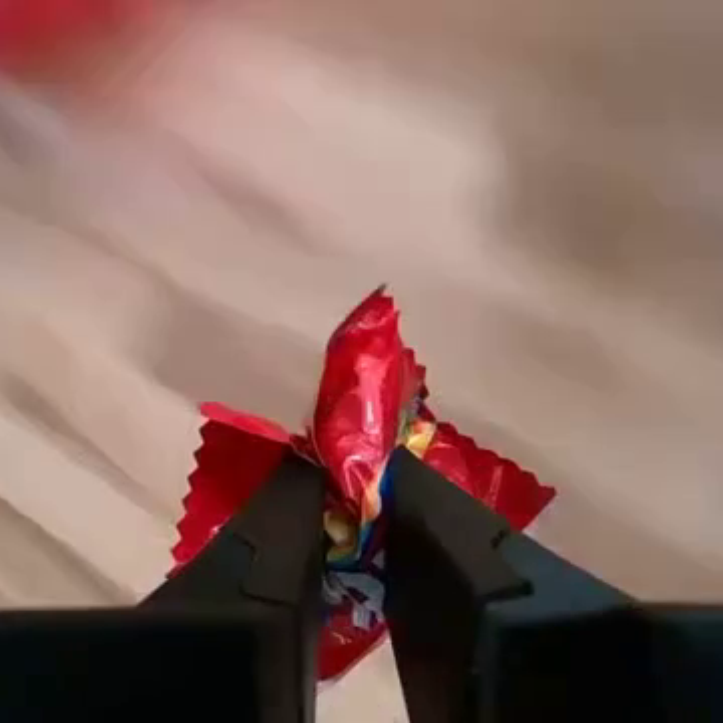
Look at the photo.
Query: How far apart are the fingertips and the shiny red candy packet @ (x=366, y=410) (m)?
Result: 0.022 meters.
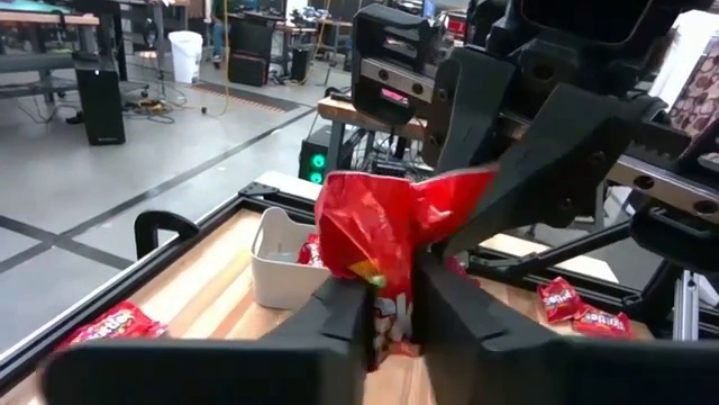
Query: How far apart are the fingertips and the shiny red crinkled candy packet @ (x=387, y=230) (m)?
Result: 0.023 meters.
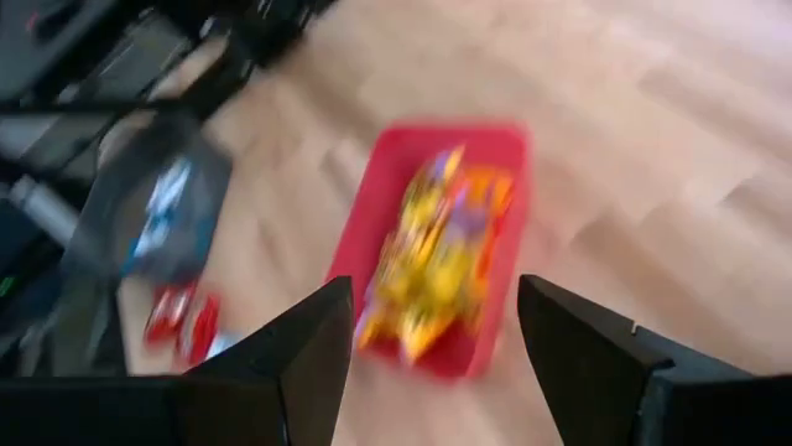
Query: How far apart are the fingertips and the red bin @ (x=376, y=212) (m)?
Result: 0.239 meters.
